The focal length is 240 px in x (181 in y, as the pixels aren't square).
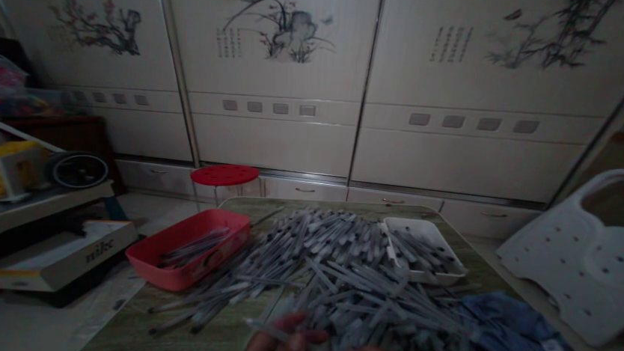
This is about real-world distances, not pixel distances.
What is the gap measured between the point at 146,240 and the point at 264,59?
115.0cm

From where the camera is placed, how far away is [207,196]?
1513 millimetres

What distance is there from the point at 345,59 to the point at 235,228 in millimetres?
1036

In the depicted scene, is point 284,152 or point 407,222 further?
point 284,152

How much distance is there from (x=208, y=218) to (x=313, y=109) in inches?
36.09

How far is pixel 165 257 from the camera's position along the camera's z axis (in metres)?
0.489

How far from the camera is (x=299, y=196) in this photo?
4.832ft

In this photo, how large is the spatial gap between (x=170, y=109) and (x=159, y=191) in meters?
0.814

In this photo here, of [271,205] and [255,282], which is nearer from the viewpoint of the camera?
[255,282]

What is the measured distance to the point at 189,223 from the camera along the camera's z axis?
0.533 meters

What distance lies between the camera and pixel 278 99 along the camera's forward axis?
125.8cm

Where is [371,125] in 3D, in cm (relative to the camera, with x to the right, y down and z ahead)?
(29.8, -32.8, 117.2)

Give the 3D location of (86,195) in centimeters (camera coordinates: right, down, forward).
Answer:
(-102.1, 12.1, 112.9)

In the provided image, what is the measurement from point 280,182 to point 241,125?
1.637ft

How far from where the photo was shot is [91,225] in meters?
1.168

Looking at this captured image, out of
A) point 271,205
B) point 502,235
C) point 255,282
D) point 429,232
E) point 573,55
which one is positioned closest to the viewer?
point 255,282

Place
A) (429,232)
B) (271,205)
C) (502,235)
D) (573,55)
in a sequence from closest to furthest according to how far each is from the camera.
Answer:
1. (429,232)
2. (271,205)
3. (573,55)
4. (502,235)

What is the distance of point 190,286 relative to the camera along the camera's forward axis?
43.3 cm

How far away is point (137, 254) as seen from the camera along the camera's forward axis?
43.6 cm

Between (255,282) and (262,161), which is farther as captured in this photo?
(262,161)

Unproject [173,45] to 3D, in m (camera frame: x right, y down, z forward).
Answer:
(-0.695, -0.871, 1.231)

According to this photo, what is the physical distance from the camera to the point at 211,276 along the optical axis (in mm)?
449

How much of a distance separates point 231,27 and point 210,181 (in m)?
0.958
